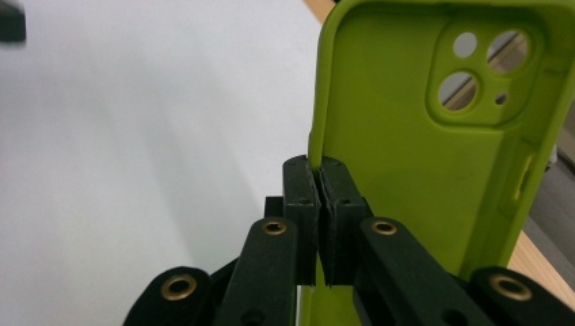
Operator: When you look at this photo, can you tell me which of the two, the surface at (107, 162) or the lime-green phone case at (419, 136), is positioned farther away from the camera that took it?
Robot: surface at (107, 162)
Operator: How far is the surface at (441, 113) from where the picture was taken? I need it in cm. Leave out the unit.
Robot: 10.1
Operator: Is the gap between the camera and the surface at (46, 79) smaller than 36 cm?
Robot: yes
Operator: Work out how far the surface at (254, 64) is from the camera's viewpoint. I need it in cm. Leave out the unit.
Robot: 35.5
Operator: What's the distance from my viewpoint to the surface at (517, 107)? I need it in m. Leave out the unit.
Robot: 0.098
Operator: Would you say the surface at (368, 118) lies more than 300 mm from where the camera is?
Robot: no
